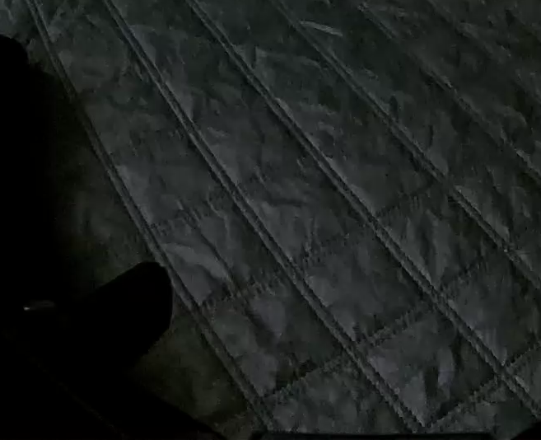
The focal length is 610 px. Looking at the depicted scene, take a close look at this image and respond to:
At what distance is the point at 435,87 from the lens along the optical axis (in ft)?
1.142

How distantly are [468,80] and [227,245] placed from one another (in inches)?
7.26

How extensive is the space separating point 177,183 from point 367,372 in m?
0.135

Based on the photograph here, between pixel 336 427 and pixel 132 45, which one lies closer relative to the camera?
pixel 336 427

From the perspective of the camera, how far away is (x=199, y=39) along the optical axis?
36.2 cm

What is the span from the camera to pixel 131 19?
0.369 m

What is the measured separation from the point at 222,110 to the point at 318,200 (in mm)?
78

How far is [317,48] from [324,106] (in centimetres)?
4.9

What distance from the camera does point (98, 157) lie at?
1.041 feet

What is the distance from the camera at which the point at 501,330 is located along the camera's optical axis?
274 mm

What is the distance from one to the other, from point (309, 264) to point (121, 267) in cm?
9.1

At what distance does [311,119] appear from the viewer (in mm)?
334

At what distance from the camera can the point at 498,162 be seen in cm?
32.2

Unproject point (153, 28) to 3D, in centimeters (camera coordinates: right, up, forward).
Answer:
(-7.8, 11.9, 36.6)

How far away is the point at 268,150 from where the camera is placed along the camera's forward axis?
323mm

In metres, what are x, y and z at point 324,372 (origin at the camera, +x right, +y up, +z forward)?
(0.022, -0.069, 0.265)

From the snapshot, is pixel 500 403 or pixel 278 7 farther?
pixel 278 7

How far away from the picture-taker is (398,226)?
0.302 metres

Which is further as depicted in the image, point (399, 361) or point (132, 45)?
point (132, 45)

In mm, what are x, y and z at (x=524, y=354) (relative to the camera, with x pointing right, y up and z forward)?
(119, -69, 267)

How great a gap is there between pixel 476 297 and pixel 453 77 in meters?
0.147
